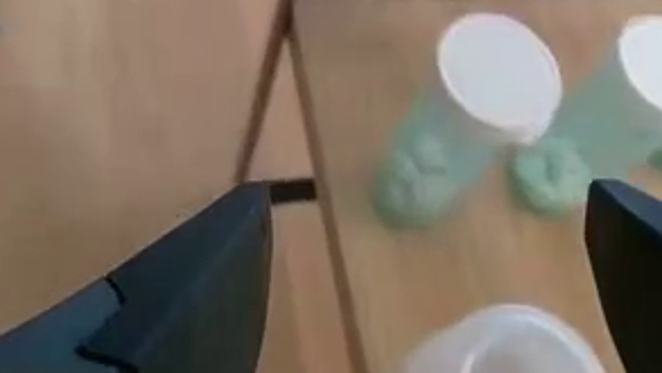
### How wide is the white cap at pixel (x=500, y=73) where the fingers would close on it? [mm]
about 27 mm

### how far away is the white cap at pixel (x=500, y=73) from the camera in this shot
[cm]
about 14.3 cm

